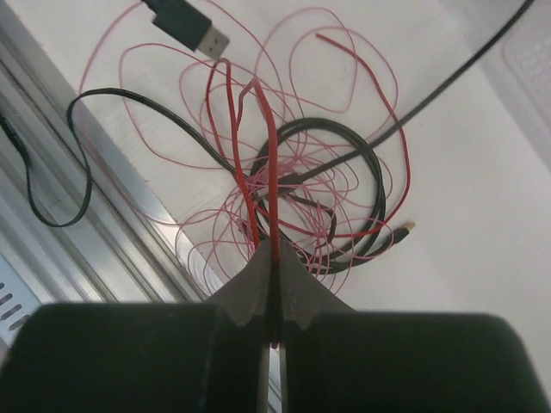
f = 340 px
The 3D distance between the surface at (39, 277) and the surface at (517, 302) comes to 465 mm.
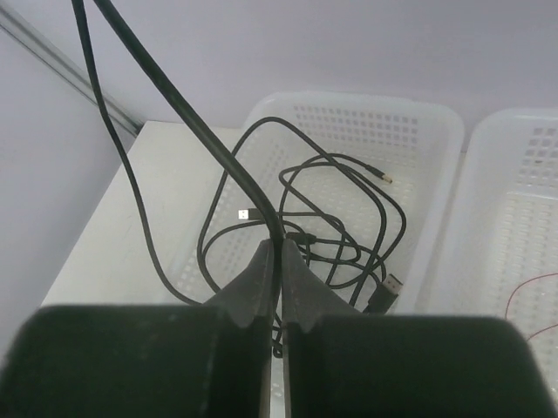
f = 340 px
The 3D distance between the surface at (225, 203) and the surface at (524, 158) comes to 341 mm.
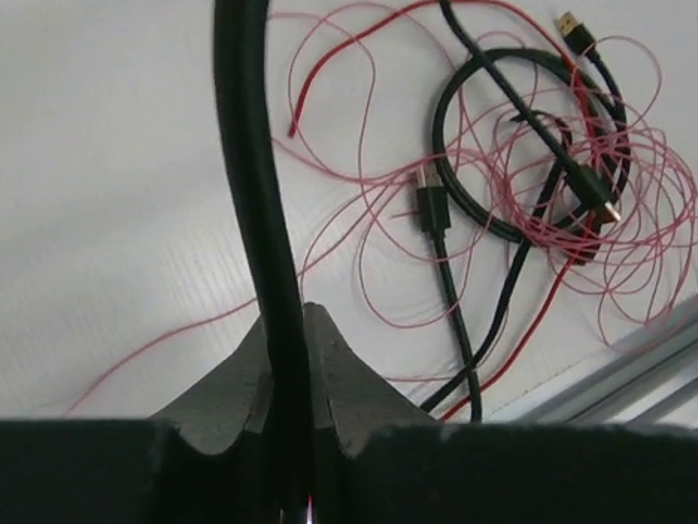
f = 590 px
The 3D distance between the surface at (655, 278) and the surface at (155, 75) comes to 356 mm.
